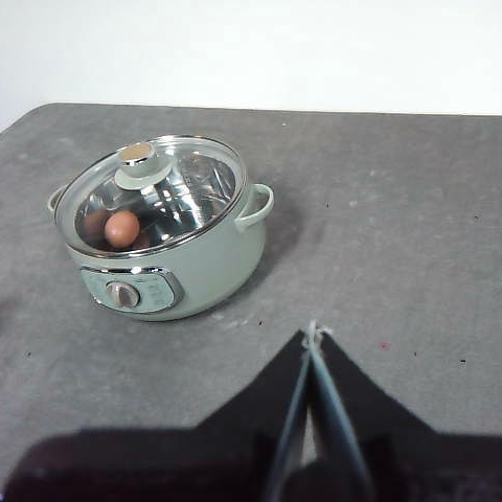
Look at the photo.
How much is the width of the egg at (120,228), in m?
It measures about 0.050 m.
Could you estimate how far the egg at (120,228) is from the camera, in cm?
I'd estimate 62.8 cm.
